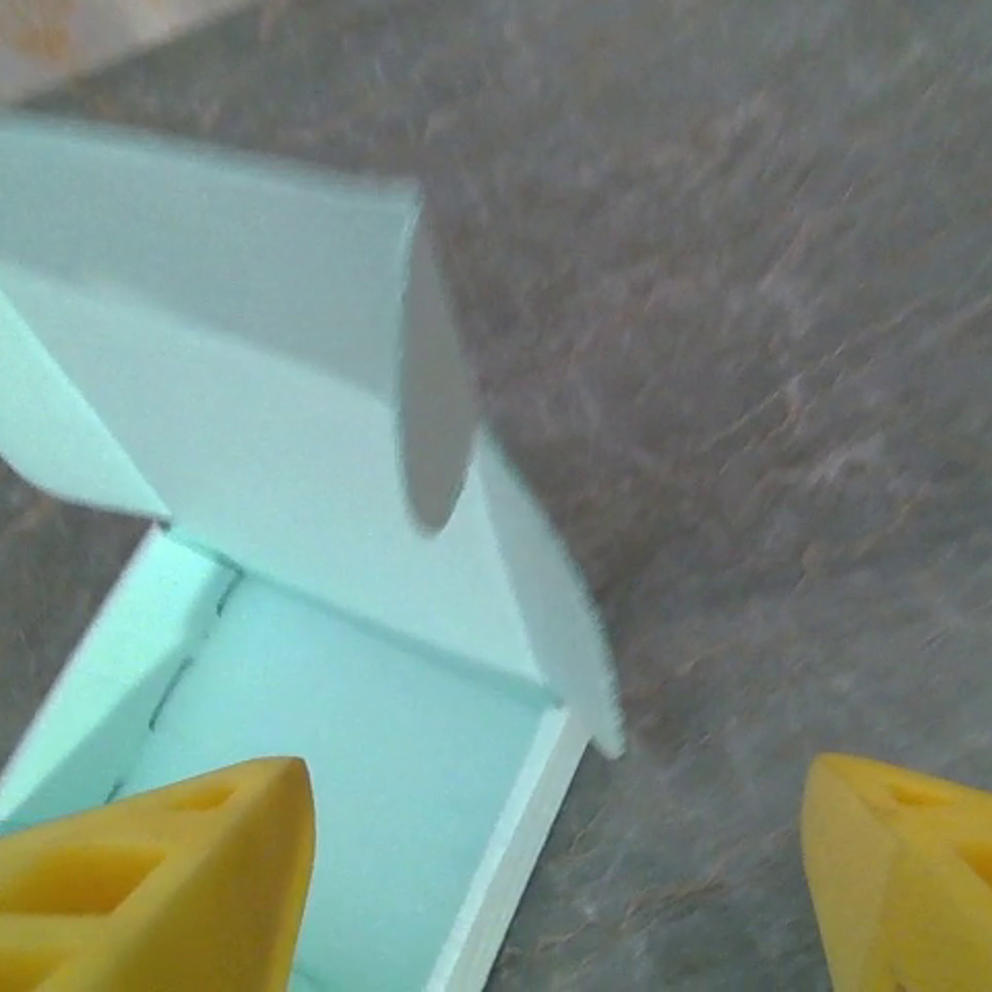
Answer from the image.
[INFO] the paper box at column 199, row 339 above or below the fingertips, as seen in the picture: above
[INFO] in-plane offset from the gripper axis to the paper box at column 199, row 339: left: 73 millimeters, up: 28 millimeters
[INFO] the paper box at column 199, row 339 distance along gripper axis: 93 millimeters
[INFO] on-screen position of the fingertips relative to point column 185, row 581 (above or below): below
